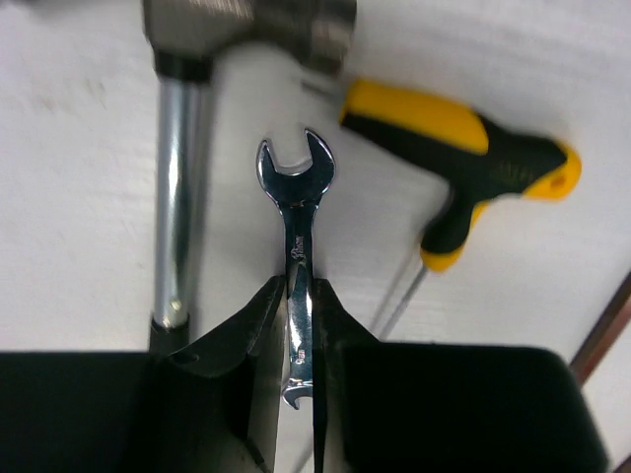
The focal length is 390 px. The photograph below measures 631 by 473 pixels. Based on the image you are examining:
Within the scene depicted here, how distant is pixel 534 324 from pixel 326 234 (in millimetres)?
106

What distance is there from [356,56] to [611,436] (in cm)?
26.1

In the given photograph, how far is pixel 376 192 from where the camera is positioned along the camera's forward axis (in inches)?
5.02

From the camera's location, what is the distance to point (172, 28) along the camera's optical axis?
8.6 cm

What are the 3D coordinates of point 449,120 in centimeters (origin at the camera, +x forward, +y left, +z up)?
(10.3, -3.7, 3.3)

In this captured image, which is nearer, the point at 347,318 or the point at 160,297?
the point at 347,318

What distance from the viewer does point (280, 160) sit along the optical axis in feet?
0.390

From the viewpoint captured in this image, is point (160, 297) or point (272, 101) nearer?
point (272, 101)

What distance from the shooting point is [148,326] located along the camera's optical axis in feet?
0.507

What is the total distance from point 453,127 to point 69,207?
120mm

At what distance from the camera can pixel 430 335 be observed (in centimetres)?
16.7

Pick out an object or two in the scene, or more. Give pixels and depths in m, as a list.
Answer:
- hammer [179, 197]: 0.116 m
- silver wrench [296, 213]: 0.127 m

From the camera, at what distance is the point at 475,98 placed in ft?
0.368

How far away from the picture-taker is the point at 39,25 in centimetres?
9.6

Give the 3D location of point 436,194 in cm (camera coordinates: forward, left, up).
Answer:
(12.9, -4.2, 1.6)

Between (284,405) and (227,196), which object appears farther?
(284,405)

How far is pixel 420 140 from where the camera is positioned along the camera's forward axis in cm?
10.5

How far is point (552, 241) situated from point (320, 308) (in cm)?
9.7
